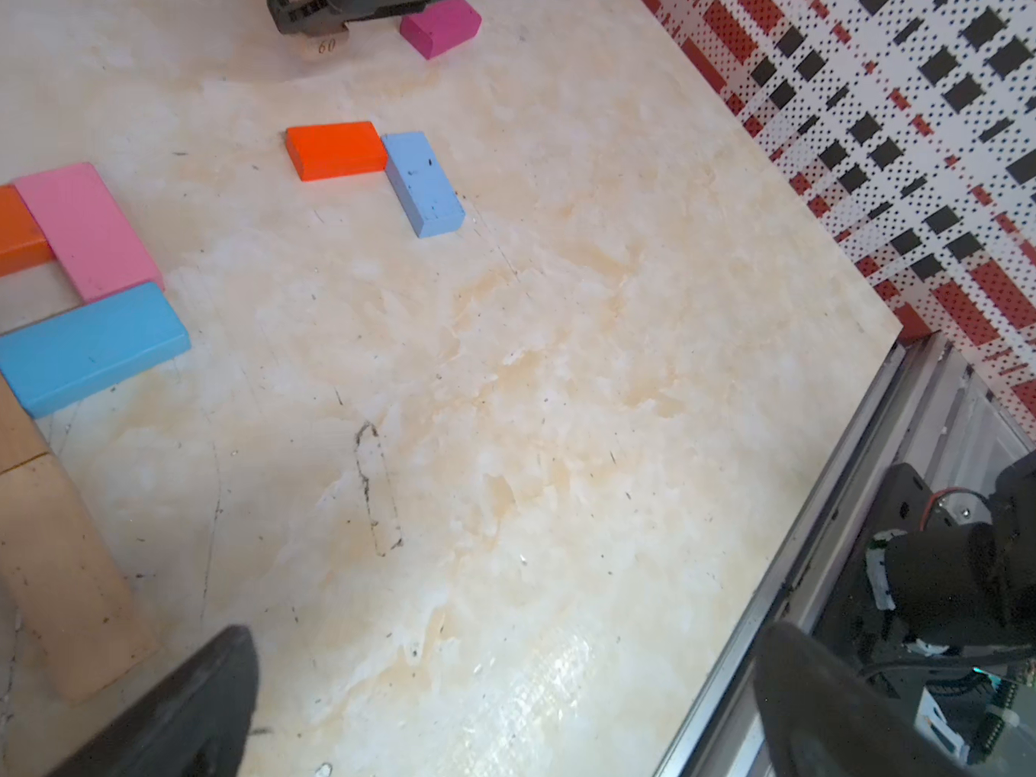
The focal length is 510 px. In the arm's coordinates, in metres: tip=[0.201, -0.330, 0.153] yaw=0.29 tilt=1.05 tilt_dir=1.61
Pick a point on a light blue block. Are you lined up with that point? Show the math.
Light blue block: at (423, 185)
Spot straight below the gripper: (367, 668)
Error right in the image ≈ -0.003 m
Error up in the image ≈ 0.231 m
Image right, in the arm's axes = (cos(yaw), sin(yaw)) = (cos(0.29), sin(0.29)) = (0.958, 0.286)
Image up, in the arm's axes = (-sin(yaw), cos(yaw)) = (-0.286, 0.958)
Move = error right × image right + error up × image up = -0.003 × (0.958, 0.286) + 0.231 × (-0.286, 0.958) = (-0.069, 0.220) m
New position = tip + move = (0.201, -0.330) + (-0.069, 0.220) = (0.132, -0.110) m
Distance to move = √((-0.069)² + 0.220²) = 0.231 m
Lined up (within 0.02 m)? 0.231 ≥ 0.02, so no
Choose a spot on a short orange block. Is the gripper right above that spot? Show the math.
Short orange block: at (337, 149)
Spot straight below the gripper: (367, 668)
Error right in the image ≈ -0.052 m
Error up in the image ≈ 0.237 m
Image right, in the arm's axes = (cos(yaw), sin(yaw)) = (cos(0.29), sin(0.29)) = (0.958, 0.286)
Image up, in the arm's axes = (-sin(yaw), cos(yaw)) = (-0.286, 0.958)
Move = error right × image right + error up × image up = -0.052 × (0.958, 0.286) + 0.237 × (-0.286, 0.958) = (-0.118, 0.212) m
New position = tip + move = (0.201, -0.330) + (-0.118, 0.212) = (0.083, -0.118) m
Distance to move = √((-0.118)² + 0.212²) = 0.243 m
Lined up (within 0.02 m)? 0.243 ≥ 0.02, so no
